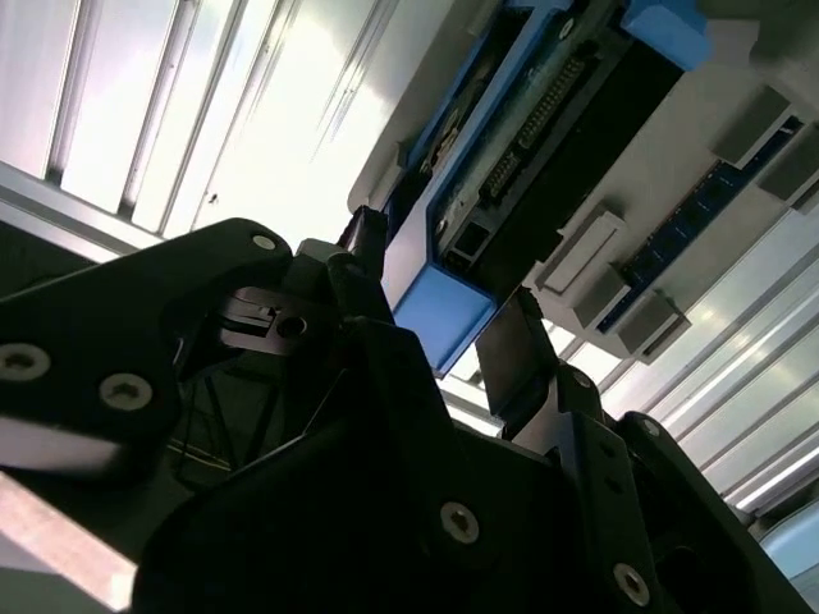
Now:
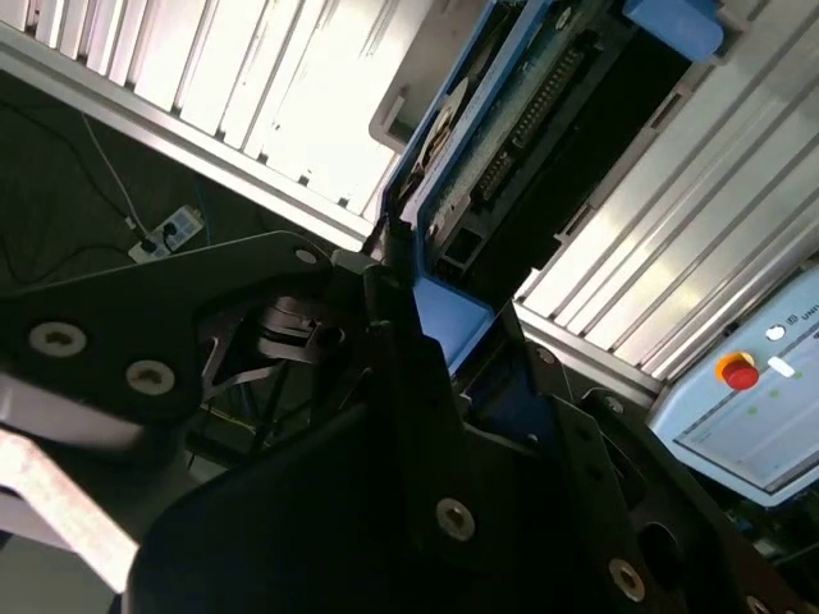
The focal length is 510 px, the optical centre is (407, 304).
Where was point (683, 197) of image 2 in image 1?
[814, 293]
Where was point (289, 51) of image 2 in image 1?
[222, 89]
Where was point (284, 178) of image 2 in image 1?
hidden
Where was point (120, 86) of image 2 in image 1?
out of view
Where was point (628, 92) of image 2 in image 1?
on the gripper
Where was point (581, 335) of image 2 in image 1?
hidden
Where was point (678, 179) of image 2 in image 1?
[810, 269]
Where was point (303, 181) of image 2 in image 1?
hidden
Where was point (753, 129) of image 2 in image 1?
out of view
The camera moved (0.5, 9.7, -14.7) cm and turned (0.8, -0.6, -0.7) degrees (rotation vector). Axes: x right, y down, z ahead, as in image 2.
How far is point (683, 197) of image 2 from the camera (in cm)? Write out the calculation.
Match in image 1: (814, 293)
Lens distortion: small
With the camera's turn undone = (814, 293) rotated by (-0.8, 0.6, 0.7) degrees = (823, 305)
Parallax in x = 823 - 683 = 140 px
Pixels from centre = 823 - 407 = 416 px
Depth = (focal length * move right - pixels from centre * move ahead) / parallax = (510 * 0.5 - 416 * (-14.7)) / 140 = (255 - (-6115.2)) / 140 = 6370.2 / 140 = 45.5 cm
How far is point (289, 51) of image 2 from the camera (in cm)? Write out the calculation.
Match in image 1: (222, 89)
Lens distortion: small
With the camera's turn undone = (222, 89) rotated by (-0.8, 0.6, 0.7) degrees = (232, 96)
Parallax in x = 232 - 289 = -57 px
Pixels from centre = 232 - 407 = -175 px
Depth = (focal length * move right - pixels from centre * move ahead) / parallax = (510 * 0.5 - (-175) * (-14.7)) / (-57) = (255 - 2572.5) / (-57) = -2317.5 / (-57) = 40.7 cm
